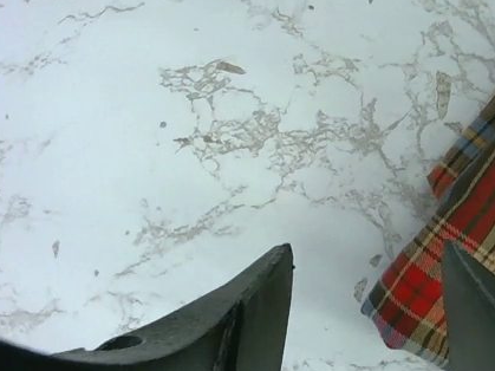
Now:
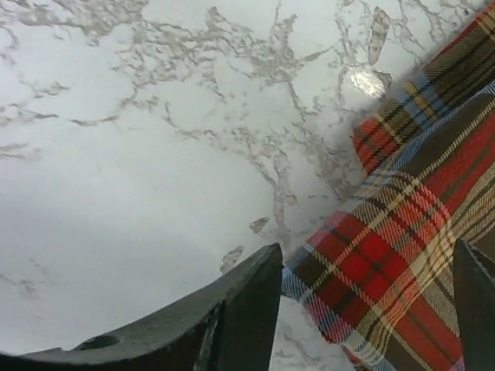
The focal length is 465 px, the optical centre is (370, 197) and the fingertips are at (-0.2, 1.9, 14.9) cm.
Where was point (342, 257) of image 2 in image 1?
[394, 284]
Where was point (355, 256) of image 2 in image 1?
[402, 284]
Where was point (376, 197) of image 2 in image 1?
[417, 237]
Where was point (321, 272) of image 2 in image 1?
[383, 296]
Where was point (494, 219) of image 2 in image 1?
out of view
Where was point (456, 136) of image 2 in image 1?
[472, 178]
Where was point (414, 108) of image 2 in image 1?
[473, 149]
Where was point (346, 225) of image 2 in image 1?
[399, 260]
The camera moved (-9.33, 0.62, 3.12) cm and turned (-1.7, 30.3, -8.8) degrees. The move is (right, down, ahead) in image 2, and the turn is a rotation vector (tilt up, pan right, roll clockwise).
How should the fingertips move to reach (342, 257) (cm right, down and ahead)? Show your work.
Same point in image 1: (394, 284)
Lens distortion: small
Without the rotation = (394, 284) rotated by (1.7, -30.3, 8.8) degrees = (116, 262)
Parallax in x = 116 - 342 = -226 px
Pixels from centre = 116 - 370 = -254 px
Depth = (focal length · move right - pixels from centre · move ahead) / parallax = (465 · (-9.33) - (-254) · 3.12) / (-226) = (-4338.45 - (-792.48)) / (-226) = -3545.97 / (-226) = 15.7 cm
Right of the camera = (x - centre x) · depth / focal length = (342 - 370) · 15.7 / 465 = -0.9 cm
Down from the camera = (y - centre y) · depth / focal length = (257 - 197) · 15.7 / 465 = 2.0 cm
Offset = (right, down, depth) - fingertips = (-0.9, 2.0, 15.7) - (-0.2, 1.9, 14.9) = (-0.7, 0.1, 0.8) cm
Would closing now pinch that exact spot? yes
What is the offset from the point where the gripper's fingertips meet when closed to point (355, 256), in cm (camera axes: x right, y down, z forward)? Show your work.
Same point in image 1: (402, 284)
Lens distortion: small
Without the rotation = (402, 284) rotated by (1.7, -30.3, 8.8) degrees = (126, 263)
Parallax in x = 126 - 355 = -229 px
Pixels from centre = 126 - 370 = -244 px
Depth = (focal length · move right - pixels from centre · move ahead) / parallax = (465 · (-9.33) - (-244) · 3.12) / (-229) = (-4338.45 - (-761.28)) / (-229) = -3577.17 / (-229) = 15.6 cm
Right of the camera = (x - centre x) · depth / focal length = (355 - 370) · 15.6 / 465 = -0.5 cm
Down from the camera = (y - centre y) · depth / focal length = (256 - 197) · 15.6 / 465 = 2.0 cm
Offset = (right, down, depth) - fingertips = (-0.5, 2.0, 15.6) - (-0.2, 1.9, 14.9) = (-0.3, 0.1, 0.7) cm
Would closing now pinch that exact spot? yes
